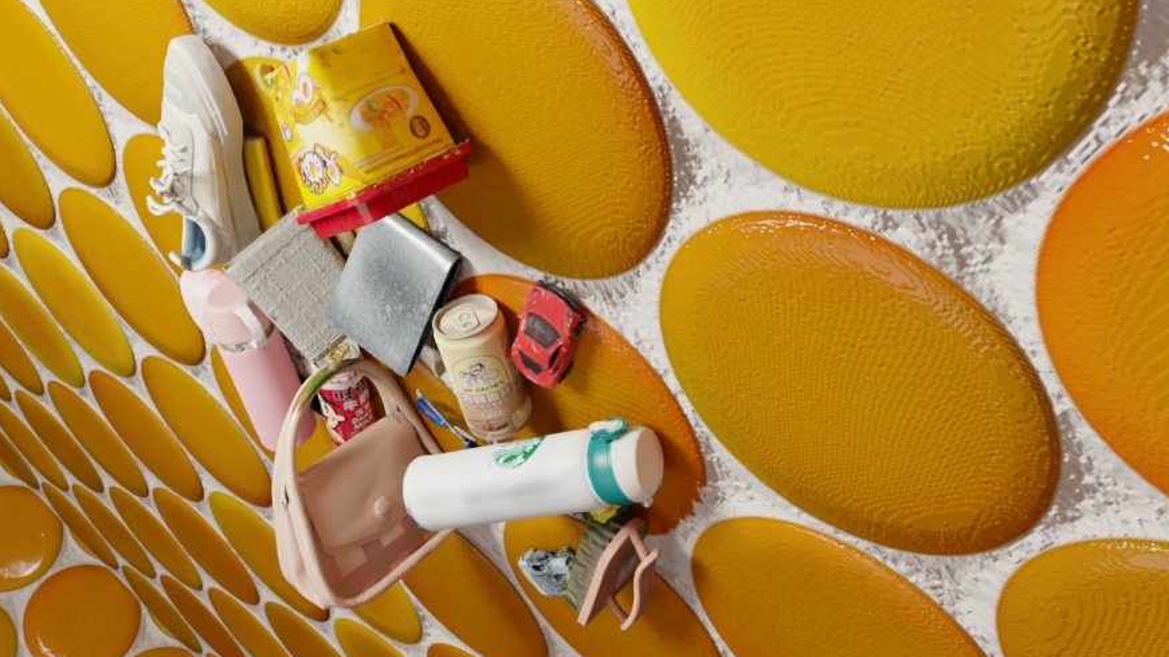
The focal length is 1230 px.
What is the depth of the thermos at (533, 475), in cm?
100.0
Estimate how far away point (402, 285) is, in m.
1.01
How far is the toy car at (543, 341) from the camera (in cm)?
94.6
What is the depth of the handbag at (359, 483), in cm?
119.9
